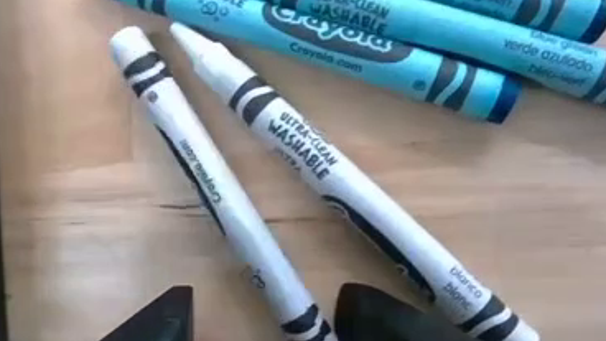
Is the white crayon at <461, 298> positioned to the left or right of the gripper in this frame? right
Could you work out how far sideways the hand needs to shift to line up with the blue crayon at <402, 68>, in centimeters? 2.2 to the right
